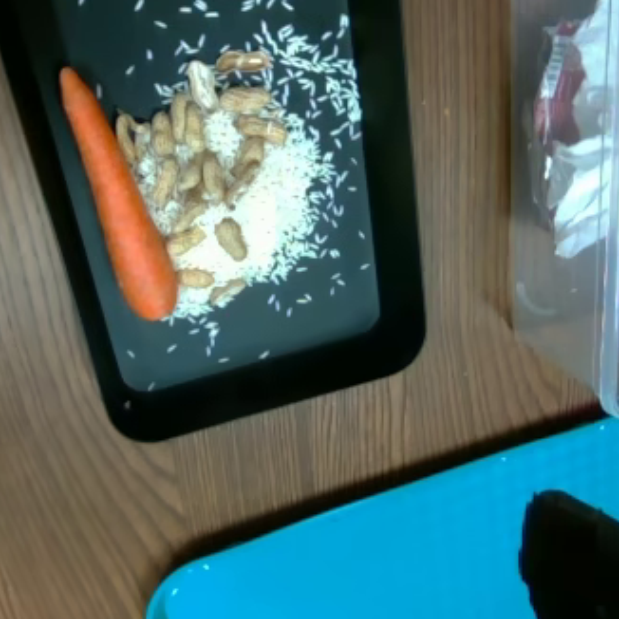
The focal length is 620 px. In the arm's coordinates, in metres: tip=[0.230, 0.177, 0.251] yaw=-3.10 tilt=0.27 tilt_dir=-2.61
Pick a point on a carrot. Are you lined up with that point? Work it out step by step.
Carrot: pixel (143, 266)
Going straight down, the gripper lands at: (119, 216)
Gap right in the image ≈ 0.011 m
Gap up in the image ≈ -0.026 m
Image right, in the arm's axes = (cos(yaw), sin(yaw)) = (cos(-3.10), sin(-3.10)) = (-0.999, -0.042)
Image up, in the arm's axes = (-sin(yaw), cos(yaw)) = (0.042, -0.999)
Move = gap right × image right + gap up × image up = 0.011 × (-0.999, -0.042) + (-0.026) × (0.042, -0.999) = (-0.012, 0.026) m
New position = tip + move = (0.230, 0.177) + (-0.012, 0.026) = (0.218, 0.203) m
Length of the move = √((-0.012)² + 0.026²) = 0.029 m
Lined up (within 0.02 m)? 0.029 ≥ 0.02, so no
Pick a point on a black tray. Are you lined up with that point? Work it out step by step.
Black tray: pixel (181, 386)
Going straight down, the gripper lands at: (119, 216)
Gap right in the image ≈ 0.033 m
Gap up in the image ≈ -0.111 m
Image right, in the arm's axes = (cos(yaw), sin(yaw)) = (cos(-3.10), sin(-3.10)) = (-0.999, -0.042)
Image up, in the arm's axes = (-sin(yaw), cos(yaw)) = (0.042, -0.999)
Move = gap right × image right + gap up × image up = 0.033 × (-0.999, -0.042) + (-0.111) × (0.042, -0.999) = (-0.038, 0.110) m
New position = tip + move = (0.230, 0.177) + (-0.038, 0.110) = (0.192, 0.287) m
Length of the move = √((-0.038)² + 0.110²) = 0.116 m
Lined up (within 0.02 m)? 0.116 ≥ 0.02, so no
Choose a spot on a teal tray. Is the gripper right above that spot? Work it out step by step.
Teal tray: pixel (395, 566)
Going straight down, the gripper lands at: (119, 216)
Gap right in the image ≈ 0.194 m
Gap up in the image ≈ -0.280 m
Image right, in the arm's axes = (cos(yaw), sin(yaw)) = (cos(-3.10), sin(-3.10)) = (-0.999, -0.042)
Image up, in the arm's axes = (-sin(yaw), cos(yaw)) = (0.042, -0.999)
Move = gap right × image right + gap up × image up = 0.194 × (-0.999, -0.042) + (-0.280) × (0.042, -0.999) = (-0.206, 0.272) m
New position = tip + move = (0.230, 0.177) + (-0.206, 0.272) = (0.024, 0.449) m
Length of the move = √((-0.206)² + 0.272²) = 0.341 m
Lined up (within 0.02 m)? 0.341 ≥ 0.02, so no
